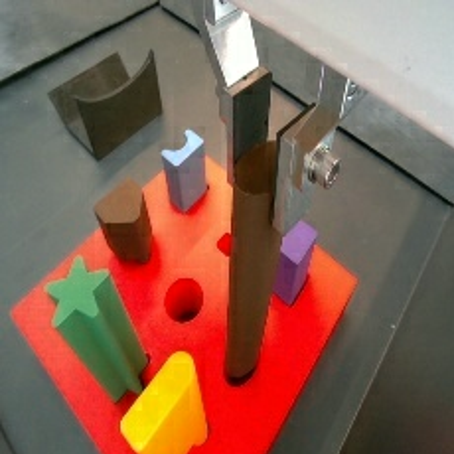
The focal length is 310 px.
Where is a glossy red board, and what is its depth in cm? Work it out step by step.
Pixel: (245, 419)
Edges: (92, 237), (281, 427)
Apparent size = sqrt((281 - 92)^2 + (427 - 237)^2) = 268 px
Actual size ≈ 22.8 cm
Distance from the camera = focal length * actual size / apparent size = 310 * 22.8 / 268 = 26.4 cm
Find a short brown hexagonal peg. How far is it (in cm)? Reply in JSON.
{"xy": [121, 214], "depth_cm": 26.3}
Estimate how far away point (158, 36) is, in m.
0.593
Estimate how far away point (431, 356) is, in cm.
25.0
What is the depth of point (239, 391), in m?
0.251
